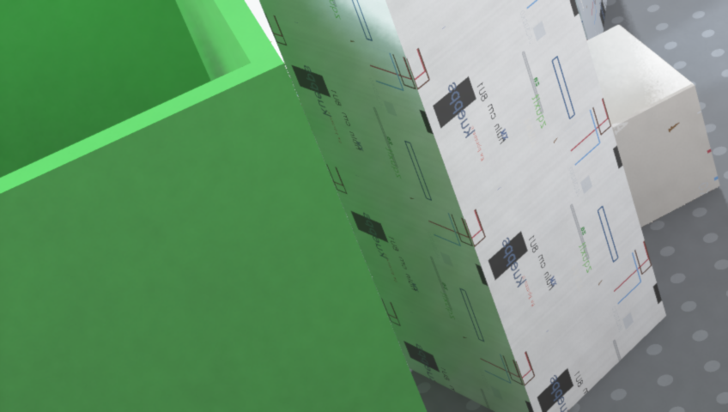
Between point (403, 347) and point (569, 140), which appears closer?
point (569, 140)

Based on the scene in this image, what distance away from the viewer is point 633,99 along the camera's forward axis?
69.5 centimetres

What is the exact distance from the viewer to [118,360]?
1.608 feet

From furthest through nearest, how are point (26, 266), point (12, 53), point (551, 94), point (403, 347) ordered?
point (12, 53), point (403, 347), point (551, 94), point (26, 266)

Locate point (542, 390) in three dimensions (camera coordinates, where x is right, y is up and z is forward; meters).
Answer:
(0.063, -0.065, 0.635)

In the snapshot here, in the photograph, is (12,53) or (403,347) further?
(12,53)

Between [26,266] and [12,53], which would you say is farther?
[12,53]

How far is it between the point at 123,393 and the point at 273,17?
0.510ft

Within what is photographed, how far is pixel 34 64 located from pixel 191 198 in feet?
1.013

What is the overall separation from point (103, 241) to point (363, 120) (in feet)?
0.478

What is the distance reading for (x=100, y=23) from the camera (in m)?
0.761

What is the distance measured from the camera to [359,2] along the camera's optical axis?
0.548 m

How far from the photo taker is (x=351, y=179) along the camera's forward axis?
0.628 meters

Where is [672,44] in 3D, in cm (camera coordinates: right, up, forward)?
(13.9, 7.3, 81.0)

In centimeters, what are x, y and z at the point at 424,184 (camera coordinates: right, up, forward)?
(2.0, 0.7, 59.0)

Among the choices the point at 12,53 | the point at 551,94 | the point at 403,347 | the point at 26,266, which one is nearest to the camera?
the point at 26,266

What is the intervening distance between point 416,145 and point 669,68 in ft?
0.547

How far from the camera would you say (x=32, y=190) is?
0.456 meters

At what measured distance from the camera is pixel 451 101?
0.566 meters

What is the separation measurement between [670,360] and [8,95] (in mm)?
302

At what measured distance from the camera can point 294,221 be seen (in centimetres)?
48.6

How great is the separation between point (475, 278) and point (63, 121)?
24.8 cm

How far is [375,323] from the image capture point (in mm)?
511
